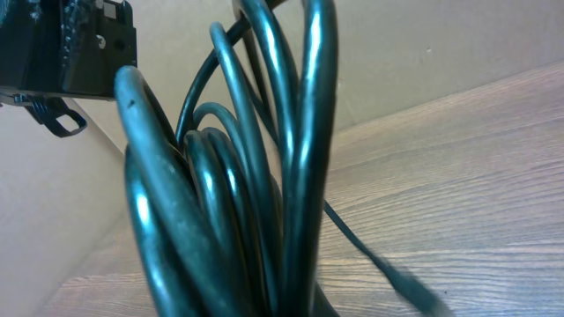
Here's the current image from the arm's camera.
Pixel column 169, row 191 has a depth from the camera of 6.7 cm.
Pixel column 67, row 162 has a depth from the camera of 92.2 cm.
Pixel column 29, row 118 has a depth from the camera of 86.3 cm.
Pixel column 129, row 252 has a depth from the camera of 78.5 cm.
